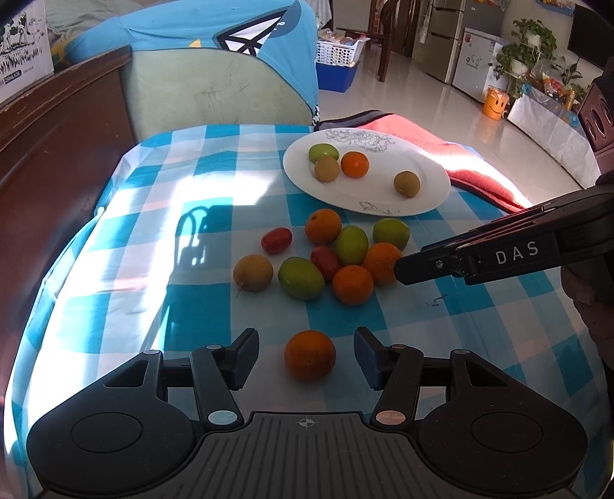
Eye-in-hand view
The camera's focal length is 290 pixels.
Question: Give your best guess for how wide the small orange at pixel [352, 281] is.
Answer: 3.0 centimetres

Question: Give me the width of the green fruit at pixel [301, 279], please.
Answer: 3.5 centimetres

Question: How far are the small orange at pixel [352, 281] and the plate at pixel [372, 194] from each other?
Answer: 13.9 centimetres

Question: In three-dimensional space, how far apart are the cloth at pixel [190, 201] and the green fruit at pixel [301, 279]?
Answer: 17.2 centimetres

